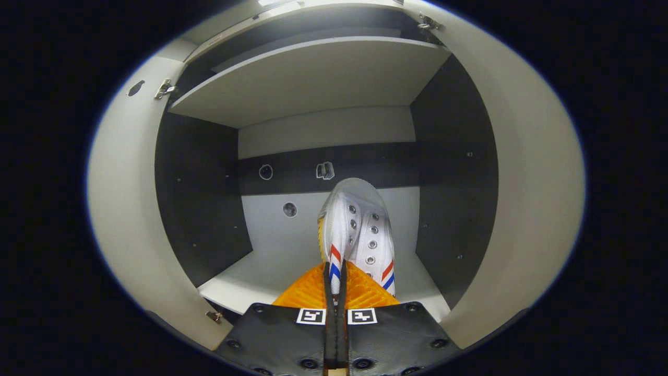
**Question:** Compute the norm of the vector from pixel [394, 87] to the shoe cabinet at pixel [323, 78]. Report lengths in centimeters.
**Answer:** About 14.4 cm.

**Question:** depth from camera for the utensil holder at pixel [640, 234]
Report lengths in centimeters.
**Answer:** No utensil holder visible.

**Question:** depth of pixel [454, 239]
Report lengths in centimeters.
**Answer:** About 19.3 cm.

